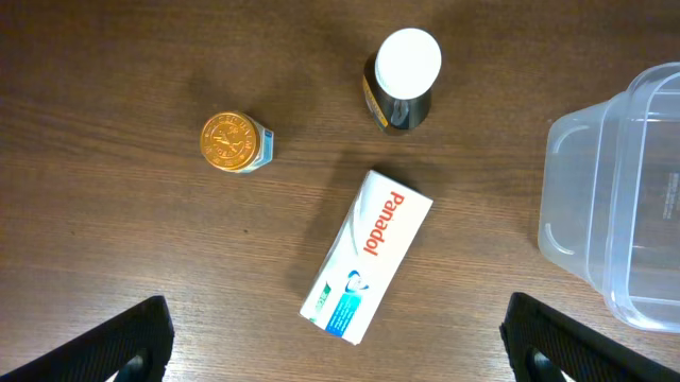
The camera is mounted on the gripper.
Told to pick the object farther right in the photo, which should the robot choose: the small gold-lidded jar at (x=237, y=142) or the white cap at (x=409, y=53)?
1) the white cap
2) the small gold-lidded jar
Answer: 1)
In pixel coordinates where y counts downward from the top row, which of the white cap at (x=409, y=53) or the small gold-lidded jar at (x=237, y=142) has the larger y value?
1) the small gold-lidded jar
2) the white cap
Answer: 1)
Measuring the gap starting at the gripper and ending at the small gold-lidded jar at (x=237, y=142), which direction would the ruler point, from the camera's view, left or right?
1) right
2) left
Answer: 2)
